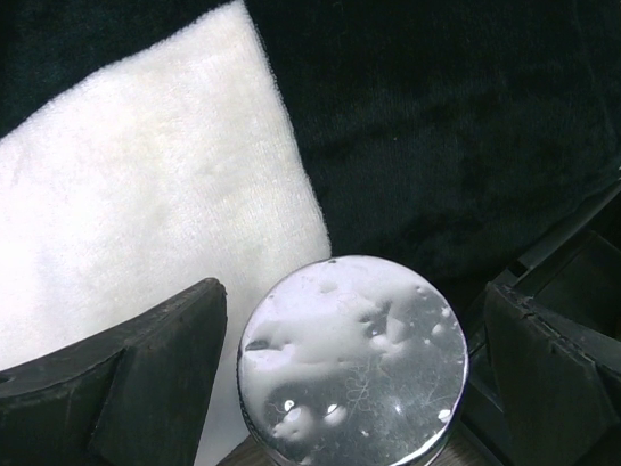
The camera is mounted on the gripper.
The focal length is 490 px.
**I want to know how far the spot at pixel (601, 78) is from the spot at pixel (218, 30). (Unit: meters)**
0.152 m.

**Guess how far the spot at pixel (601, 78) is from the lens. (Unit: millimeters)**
190 mm.

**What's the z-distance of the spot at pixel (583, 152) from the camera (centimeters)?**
19.9 cm.

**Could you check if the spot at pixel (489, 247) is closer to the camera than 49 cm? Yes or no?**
Yes.

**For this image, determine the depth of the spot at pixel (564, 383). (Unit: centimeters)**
8.6 cm.

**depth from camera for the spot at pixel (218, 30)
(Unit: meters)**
0.151 m.

